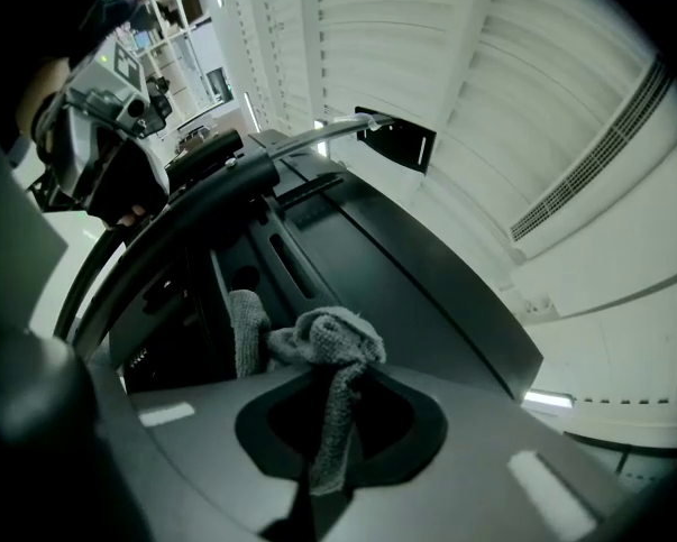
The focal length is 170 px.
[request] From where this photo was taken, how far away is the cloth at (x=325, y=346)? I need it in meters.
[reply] 0.091 metres
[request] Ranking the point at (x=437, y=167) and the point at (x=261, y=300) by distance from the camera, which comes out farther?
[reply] the point at (x=437, y=167)
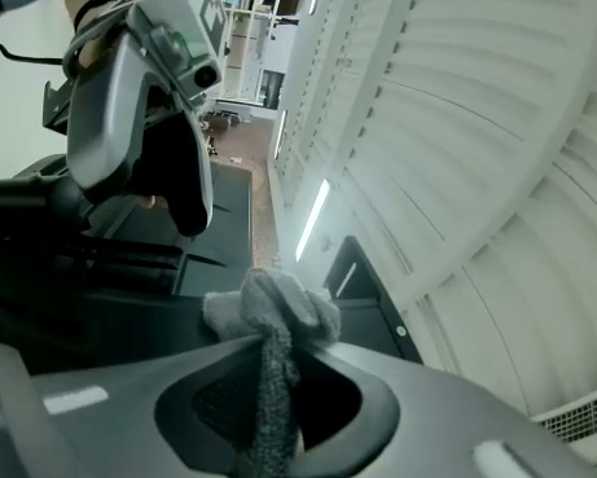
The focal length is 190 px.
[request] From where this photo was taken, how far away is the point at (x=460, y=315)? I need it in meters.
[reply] 0.910 metres
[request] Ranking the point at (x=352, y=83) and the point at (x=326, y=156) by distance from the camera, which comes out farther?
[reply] the point at (x=326, y=156)
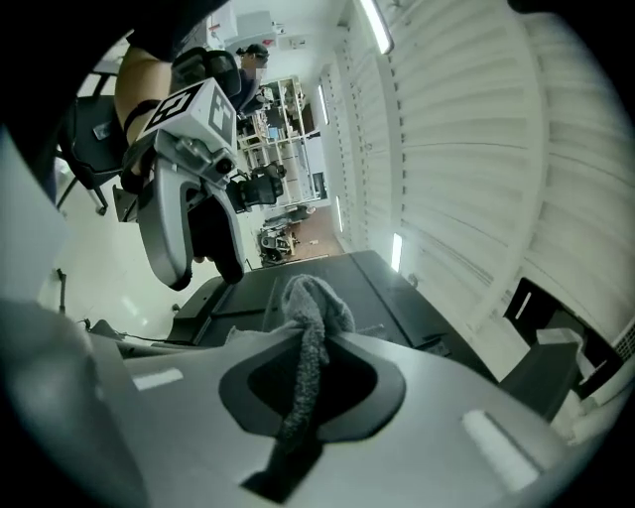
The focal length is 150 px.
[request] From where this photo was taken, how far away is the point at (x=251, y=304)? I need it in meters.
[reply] 0.396 metres
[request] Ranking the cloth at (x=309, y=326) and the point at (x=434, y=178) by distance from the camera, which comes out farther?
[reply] the point at (x=434, y=178)
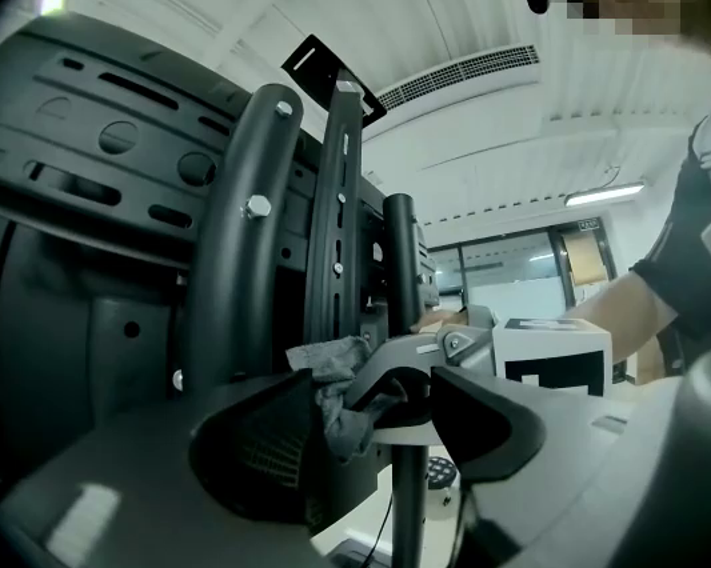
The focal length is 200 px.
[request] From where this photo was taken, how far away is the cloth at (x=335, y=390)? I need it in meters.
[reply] 0.162 metres
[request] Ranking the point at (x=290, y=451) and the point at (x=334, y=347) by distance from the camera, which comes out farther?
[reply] the point at (x=334, y=347)
